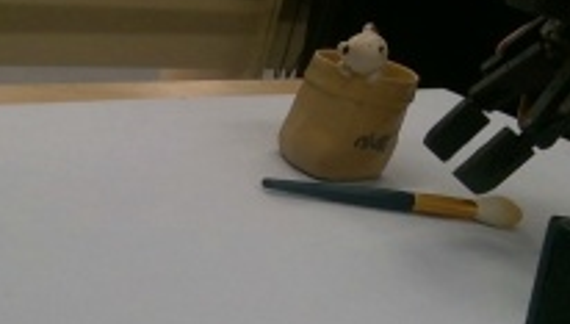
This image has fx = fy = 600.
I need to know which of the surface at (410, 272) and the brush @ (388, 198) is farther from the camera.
The brush @ (388, 198) sits farther back.
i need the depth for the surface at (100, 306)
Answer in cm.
24.7cm, roughly.
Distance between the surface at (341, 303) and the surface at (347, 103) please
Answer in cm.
Just about 16.1cm.
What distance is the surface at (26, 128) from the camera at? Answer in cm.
Maybe 39.2cm.
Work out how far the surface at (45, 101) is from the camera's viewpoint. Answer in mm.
Around 487mm.
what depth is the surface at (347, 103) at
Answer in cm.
Approximately 42.3cm.
